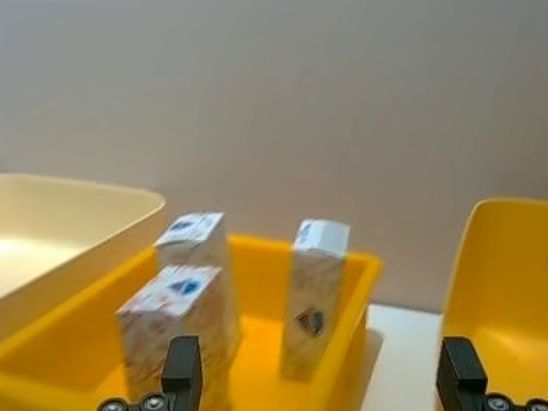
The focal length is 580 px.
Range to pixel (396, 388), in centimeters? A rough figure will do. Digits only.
40
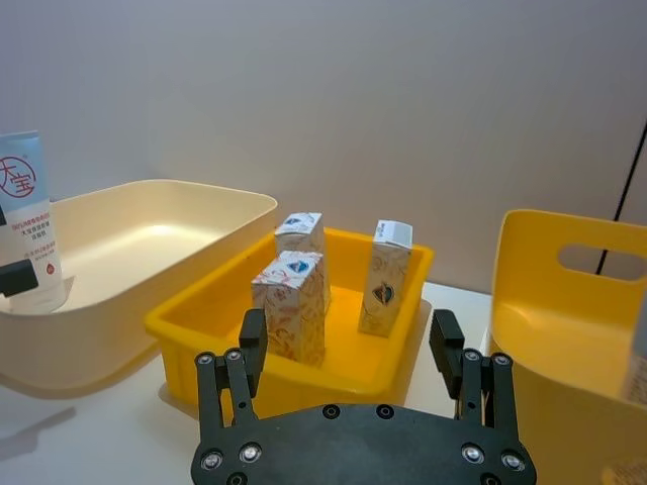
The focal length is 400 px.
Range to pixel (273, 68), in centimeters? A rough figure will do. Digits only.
50
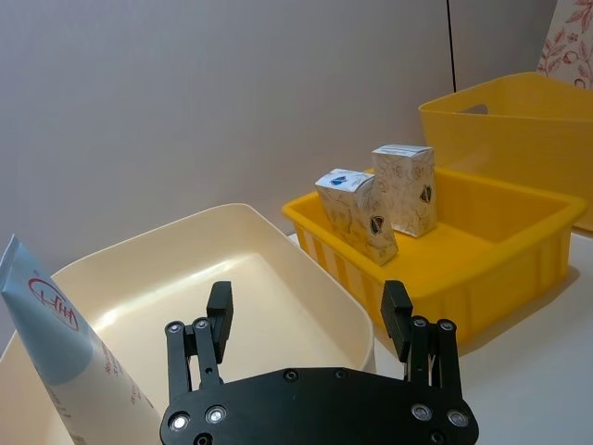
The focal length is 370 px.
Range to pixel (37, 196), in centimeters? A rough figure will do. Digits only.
40
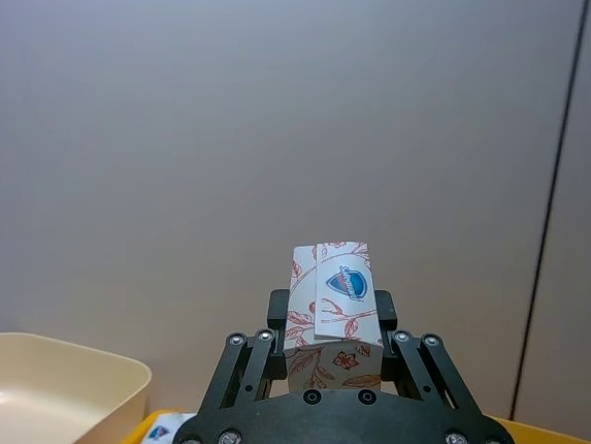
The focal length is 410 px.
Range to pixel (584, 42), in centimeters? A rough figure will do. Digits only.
36
